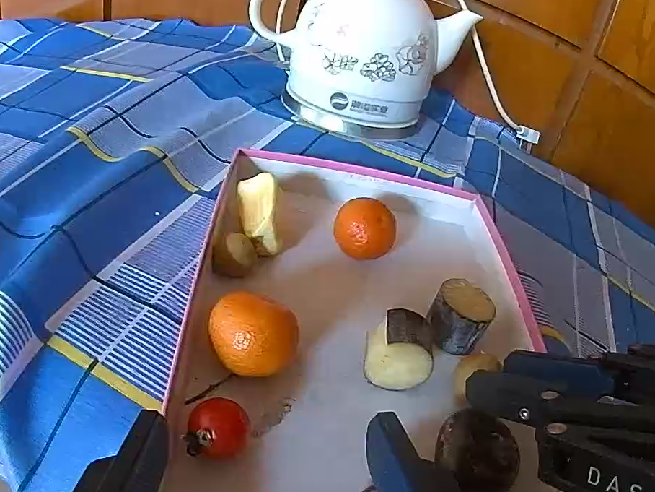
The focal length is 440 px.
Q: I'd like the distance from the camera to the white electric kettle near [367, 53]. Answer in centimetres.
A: 34.6 cm.
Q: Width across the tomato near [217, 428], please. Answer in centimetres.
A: 2.6 cm.
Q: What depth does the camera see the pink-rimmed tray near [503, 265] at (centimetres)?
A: 25.6 cm.
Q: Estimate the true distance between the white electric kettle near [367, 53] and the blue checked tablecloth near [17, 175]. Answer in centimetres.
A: 31.1 cm.
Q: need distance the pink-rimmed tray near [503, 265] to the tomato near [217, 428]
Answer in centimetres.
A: 20.7 cm.
